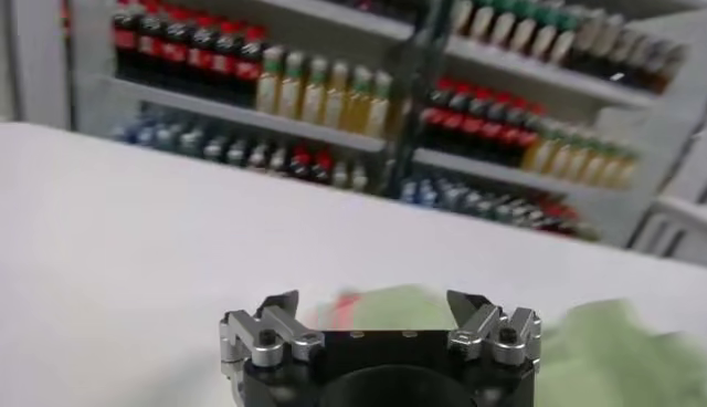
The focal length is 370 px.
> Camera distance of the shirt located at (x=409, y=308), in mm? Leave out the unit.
322
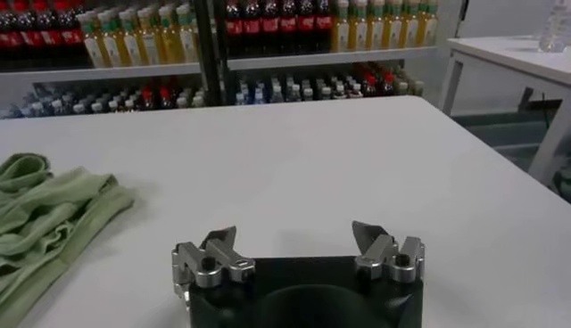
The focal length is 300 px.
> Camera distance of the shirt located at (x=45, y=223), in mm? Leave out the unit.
272
